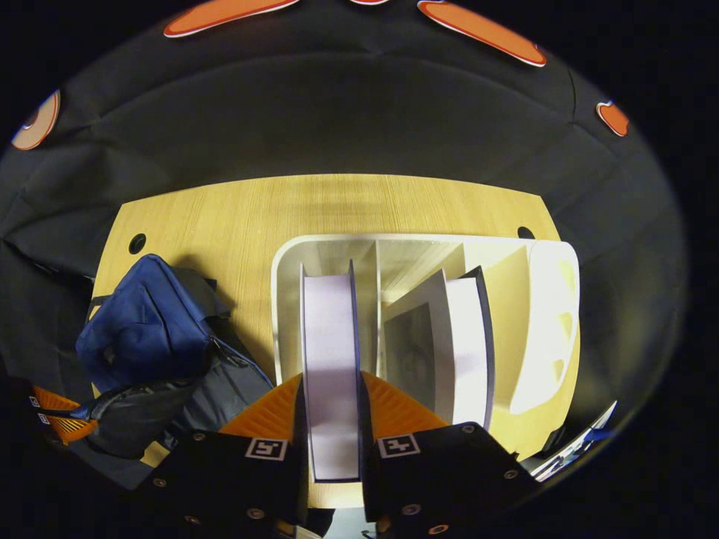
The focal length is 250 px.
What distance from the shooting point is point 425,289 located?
0.174 m

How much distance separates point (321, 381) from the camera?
12.9 cm

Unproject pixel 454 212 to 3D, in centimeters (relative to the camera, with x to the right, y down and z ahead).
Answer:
(19.1, -12.5, 43.8)

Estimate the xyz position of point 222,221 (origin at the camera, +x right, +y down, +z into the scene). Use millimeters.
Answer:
(-243, -100, 374)

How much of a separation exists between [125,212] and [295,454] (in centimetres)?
65.2

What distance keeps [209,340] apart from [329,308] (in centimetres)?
22.4

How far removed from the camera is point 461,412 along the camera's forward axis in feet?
0.368

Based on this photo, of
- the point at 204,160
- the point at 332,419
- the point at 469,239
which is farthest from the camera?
the point at 204,160

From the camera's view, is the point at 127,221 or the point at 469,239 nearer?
the point at 469,239

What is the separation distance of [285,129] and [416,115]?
179 millimetres

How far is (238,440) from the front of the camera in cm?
5.7

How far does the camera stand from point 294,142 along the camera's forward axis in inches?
11.89

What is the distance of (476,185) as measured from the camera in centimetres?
46.9

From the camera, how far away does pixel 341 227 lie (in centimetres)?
39.8

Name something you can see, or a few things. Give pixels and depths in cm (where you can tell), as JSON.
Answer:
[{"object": "white bookshelf", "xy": [547, 314]}, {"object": "book", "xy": [329, 352], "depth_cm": 13.9}]

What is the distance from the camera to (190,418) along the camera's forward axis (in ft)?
0.787

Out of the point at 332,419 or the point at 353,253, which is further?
the point at 353,253

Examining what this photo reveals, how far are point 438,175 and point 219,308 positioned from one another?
0.477 metres
